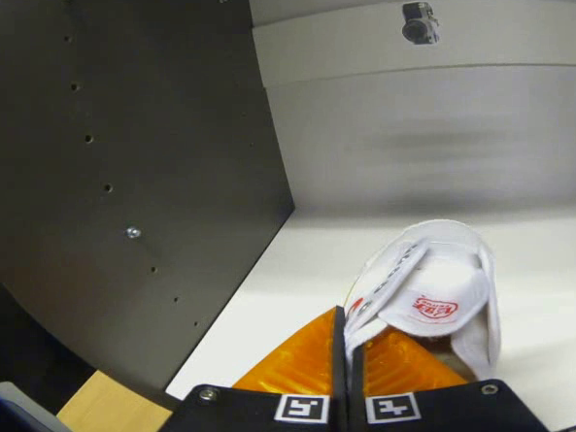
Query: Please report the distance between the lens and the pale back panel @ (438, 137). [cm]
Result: 25.5
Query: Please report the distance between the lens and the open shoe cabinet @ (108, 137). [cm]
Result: 14.8
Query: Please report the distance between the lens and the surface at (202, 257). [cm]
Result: 22.2
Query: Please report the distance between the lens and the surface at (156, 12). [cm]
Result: 15.6
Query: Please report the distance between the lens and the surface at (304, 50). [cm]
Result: 25.6
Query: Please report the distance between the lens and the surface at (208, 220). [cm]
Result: 22.9
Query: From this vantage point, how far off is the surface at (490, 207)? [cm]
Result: 27.1
